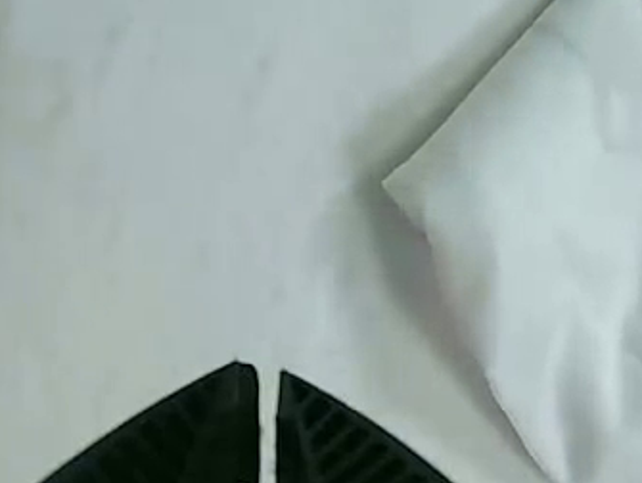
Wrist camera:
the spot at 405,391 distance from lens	25.4 centimeters
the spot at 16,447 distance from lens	23.1 centimeters
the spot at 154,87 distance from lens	23.9 centimeters
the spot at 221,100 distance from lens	24.3 centimeters
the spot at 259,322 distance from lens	24.5 centimeters
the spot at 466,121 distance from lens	24.0 centimeters
